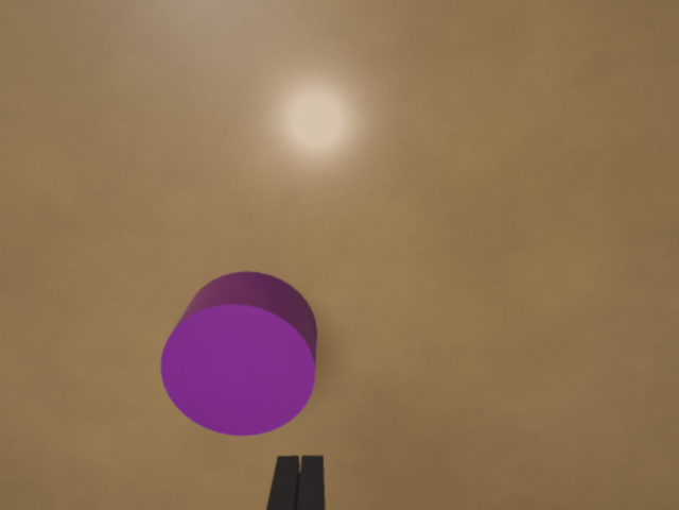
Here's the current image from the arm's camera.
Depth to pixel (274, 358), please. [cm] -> I'd estimate 15.0 centimetres.
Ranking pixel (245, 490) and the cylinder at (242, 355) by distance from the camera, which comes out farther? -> Pixel (245, 490) is further away.
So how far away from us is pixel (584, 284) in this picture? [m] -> It's roughly 0.171 metres from the lens.
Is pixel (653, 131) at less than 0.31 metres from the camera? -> yes
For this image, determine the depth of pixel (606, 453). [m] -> 0.198 metres or so.
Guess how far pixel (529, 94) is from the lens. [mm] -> Approximately 148 millimetres.
